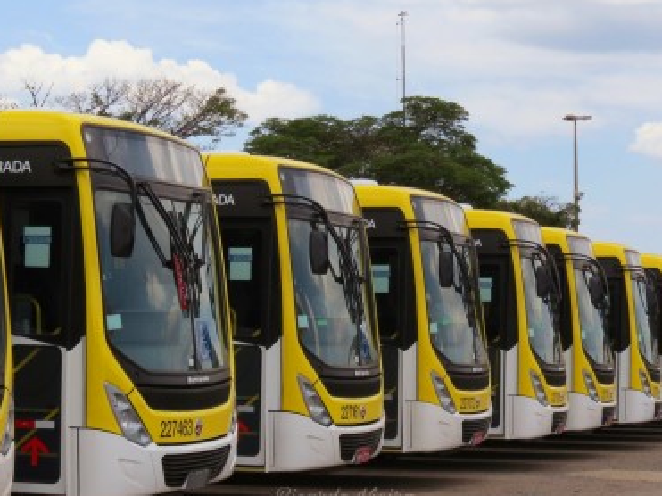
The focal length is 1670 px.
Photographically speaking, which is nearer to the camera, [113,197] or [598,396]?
[113,197]

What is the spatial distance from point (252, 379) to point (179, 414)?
8.04ft

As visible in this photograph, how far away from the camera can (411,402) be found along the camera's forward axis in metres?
16.5

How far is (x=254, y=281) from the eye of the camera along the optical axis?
1425cm

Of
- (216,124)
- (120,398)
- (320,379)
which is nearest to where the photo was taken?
(120,398)

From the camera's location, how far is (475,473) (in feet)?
60.4

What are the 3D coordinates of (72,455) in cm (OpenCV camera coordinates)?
(-175, 140, 1126)

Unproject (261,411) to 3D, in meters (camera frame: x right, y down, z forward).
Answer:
(-0.58, 1.37, 13.96)

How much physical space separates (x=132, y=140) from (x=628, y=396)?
43.0 feet

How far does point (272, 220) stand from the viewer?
14274 millimetres

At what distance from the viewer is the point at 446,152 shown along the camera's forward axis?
58.7 metres

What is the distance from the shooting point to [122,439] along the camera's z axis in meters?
11.2

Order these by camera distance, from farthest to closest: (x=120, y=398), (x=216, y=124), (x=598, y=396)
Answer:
(x=216, y=124), (x=598, y=396), (x=120, y=398)

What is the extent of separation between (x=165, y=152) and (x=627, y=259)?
1376 cm

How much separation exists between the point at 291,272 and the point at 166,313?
98.1 inches

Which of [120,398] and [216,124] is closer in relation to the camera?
[120,398]

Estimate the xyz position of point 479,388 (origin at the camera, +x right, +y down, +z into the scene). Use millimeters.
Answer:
(1515, 1433, 17024)

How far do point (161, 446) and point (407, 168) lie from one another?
46038mm

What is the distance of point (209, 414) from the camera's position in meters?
12.0

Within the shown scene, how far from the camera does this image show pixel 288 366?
14019mm

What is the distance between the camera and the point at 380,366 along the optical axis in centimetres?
1517

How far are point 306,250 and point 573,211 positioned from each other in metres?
57.1

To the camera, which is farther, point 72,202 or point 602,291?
point 602,291
